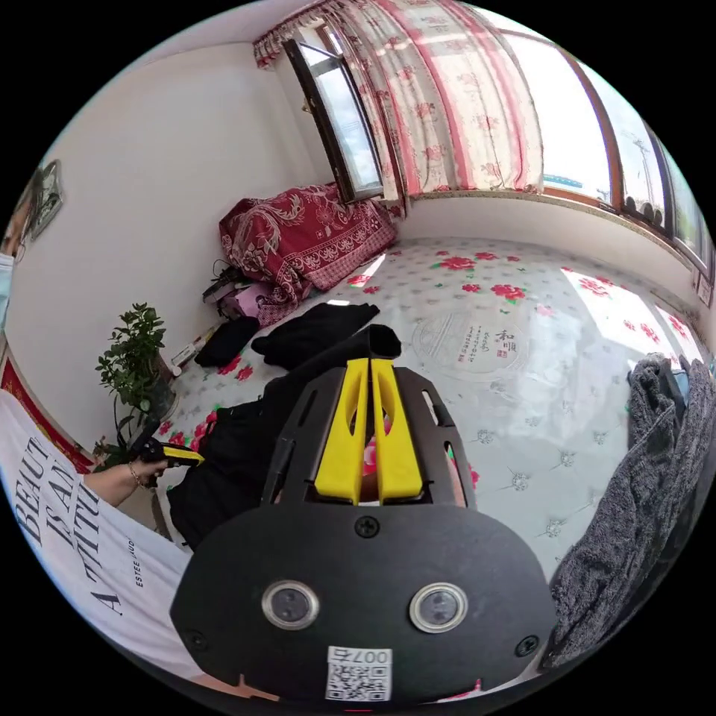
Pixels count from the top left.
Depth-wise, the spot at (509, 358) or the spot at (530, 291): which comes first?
spot at (509, 358)
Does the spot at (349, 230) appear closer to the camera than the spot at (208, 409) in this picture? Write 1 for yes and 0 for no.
0
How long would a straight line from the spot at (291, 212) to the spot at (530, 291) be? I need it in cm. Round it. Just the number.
115
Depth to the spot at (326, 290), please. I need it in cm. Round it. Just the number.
105
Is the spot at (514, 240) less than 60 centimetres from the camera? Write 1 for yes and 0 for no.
0
